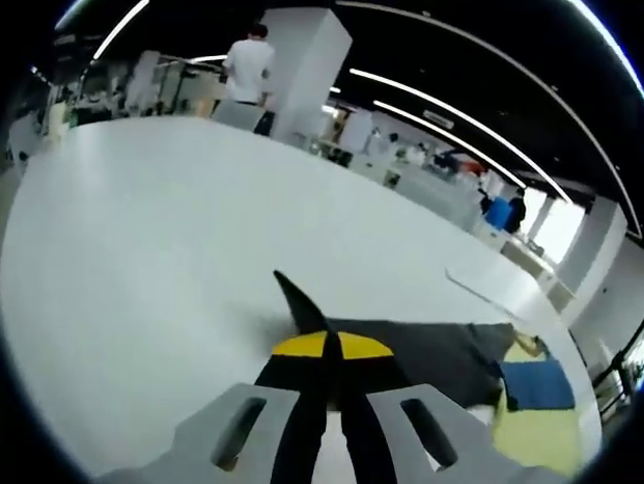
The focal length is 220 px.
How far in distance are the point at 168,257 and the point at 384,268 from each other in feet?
1.057

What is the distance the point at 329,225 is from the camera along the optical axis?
429mm

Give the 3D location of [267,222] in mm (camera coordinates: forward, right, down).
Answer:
(369, -94, -33)

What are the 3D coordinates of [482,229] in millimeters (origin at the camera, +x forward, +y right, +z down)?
(1891, 1712, -137)

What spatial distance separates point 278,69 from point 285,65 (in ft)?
0.369

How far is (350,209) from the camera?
53.8 cm

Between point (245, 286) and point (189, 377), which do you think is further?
point (245, 286)

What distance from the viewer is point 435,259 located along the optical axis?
45.3 centimetres

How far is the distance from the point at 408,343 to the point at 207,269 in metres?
0.245

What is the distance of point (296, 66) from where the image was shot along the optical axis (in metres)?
2.147

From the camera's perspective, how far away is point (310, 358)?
0.087 m

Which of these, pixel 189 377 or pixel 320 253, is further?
pixel 320 253

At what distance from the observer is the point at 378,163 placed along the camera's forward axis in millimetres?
2196

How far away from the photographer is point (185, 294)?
191mm

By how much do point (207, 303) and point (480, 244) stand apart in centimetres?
102.9

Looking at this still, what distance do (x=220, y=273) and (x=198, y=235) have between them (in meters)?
0.085

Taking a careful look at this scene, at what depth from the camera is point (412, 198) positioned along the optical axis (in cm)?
109.1

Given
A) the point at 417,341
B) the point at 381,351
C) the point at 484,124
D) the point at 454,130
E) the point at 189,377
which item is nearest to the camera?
the point at 381,351

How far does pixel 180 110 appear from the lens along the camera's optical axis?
3.584 meters

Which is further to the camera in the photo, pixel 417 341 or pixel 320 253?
pixel 320 253

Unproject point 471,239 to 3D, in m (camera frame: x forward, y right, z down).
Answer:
(0.798, 0.648, -0.011)

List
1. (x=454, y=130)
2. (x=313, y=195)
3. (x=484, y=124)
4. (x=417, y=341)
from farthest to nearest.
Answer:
(x=454, y=130) → (x=484, y=124) → (x=313, y=195) → (x=417, y=341)

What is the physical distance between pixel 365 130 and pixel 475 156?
455.5 centimetres
